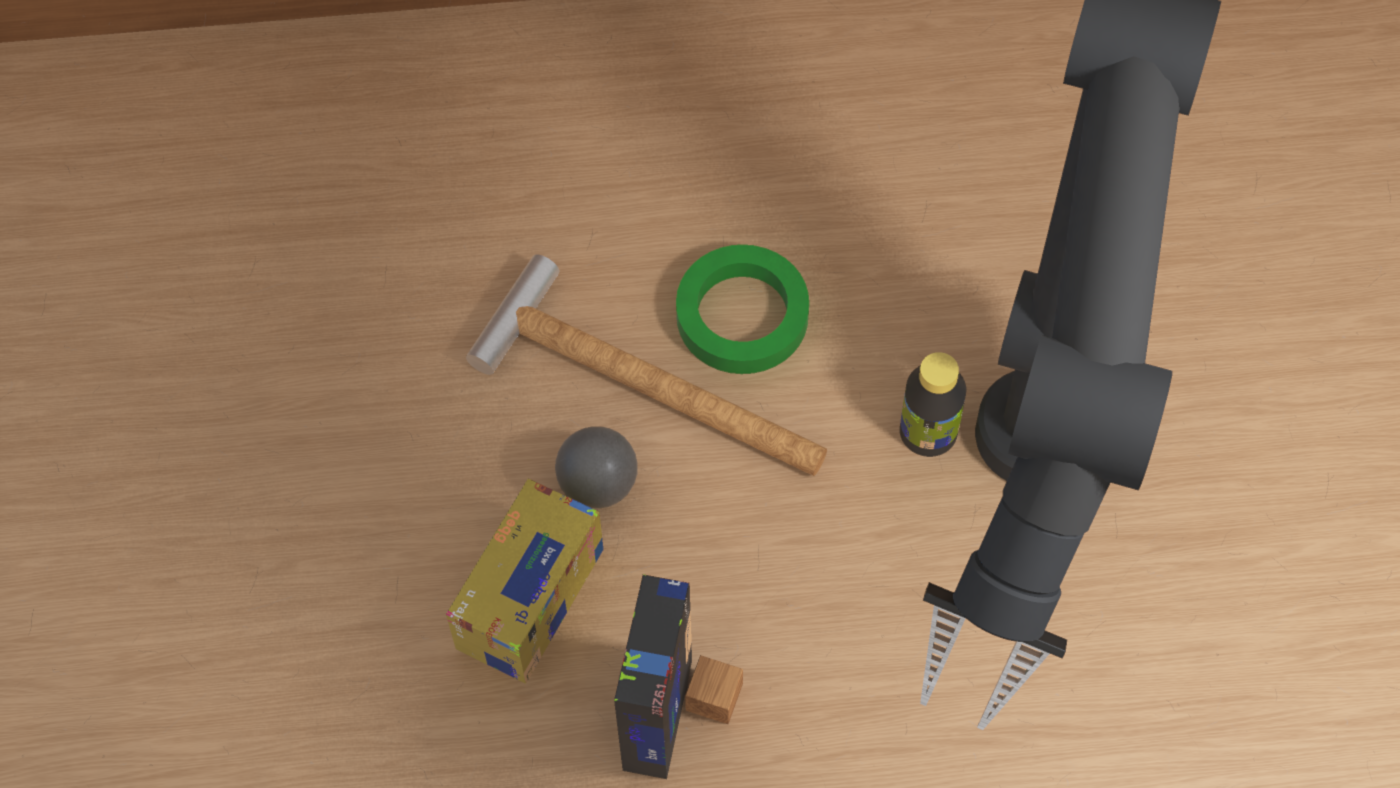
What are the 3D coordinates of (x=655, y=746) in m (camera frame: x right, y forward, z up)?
(-0.033, 1.733, -0.262)

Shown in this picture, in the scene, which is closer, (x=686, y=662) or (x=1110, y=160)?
(x=1110, y=160)

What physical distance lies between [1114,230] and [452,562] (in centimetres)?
69.6

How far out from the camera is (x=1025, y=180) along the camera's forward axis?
2.045m

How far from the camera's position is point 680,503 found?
190.7cm

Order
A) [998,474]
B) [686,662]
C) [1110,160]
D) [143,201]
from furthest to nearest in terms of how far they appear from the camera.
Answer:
1. [143,201]
2. [998,474]
3. [686,662]
4. [1110,160]

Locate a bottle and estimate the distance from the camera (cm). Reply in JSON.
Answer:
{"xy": [933, 406], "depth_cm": 185.1}

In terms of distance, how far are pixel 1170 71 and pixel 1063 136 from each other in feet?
2.076

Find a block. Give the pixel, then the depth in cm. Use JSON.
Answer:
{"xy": [714, 689], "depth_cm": 179.6}

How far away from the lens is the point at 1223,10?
2126 mm

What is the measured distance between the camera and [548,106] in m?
2.084

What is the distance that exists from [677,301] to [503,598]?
0.322 m

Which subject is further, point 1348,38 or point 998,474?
point 1348,38

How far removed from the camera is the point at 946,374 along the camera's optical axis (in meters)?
1.835

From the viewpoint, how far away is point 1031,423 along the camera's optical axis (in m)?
1.381

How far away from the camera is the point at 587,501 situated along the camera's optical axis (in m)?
1.866

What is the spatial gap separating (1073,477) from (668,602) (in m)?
0.399

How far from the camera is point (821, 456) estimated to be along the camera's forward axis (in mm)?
1901

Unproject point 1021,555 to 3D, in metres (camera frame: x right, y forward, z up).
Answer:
(0.195, 1.419, -0.098)
